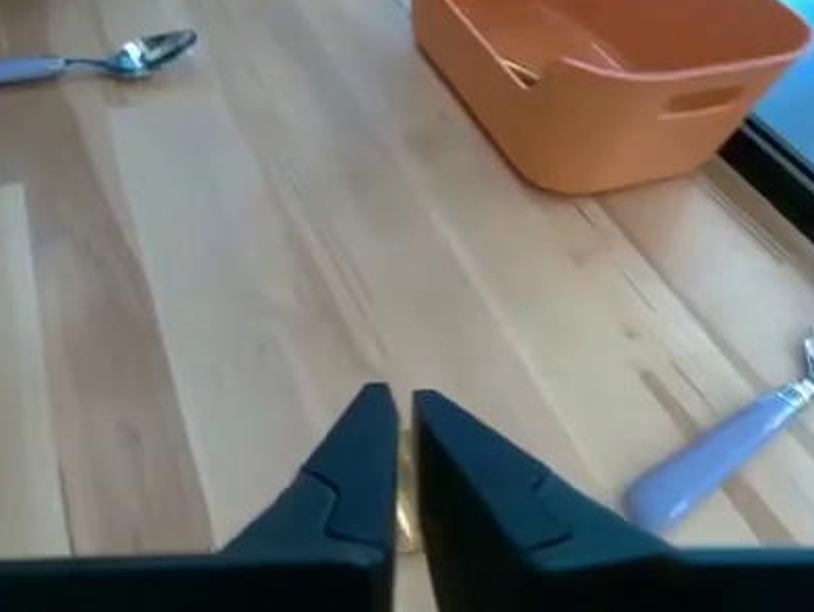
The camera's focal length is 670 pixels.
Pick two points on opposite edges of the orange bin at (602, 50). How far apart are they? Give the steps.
Real span ≈ 18.4 cm
Opposite edges: (428, 60), (794, 60)
Span in the image = 794 − 428 = 366 px
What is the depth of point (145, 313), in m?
0.270
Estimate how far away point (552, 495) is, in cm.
6.9
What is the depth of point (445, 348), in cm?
27.5
